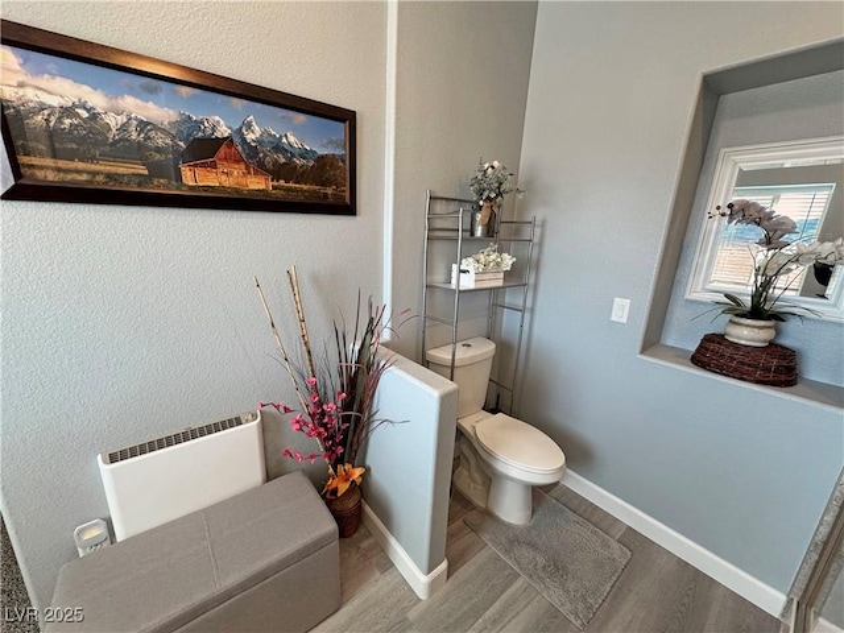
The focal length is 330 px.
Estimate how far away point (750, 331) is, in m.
1.367
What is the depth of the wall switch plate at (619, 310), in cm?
167.4
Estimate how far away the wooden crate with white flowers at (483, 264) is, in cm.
165.7
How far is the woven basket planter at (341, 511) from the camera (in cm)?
153.9
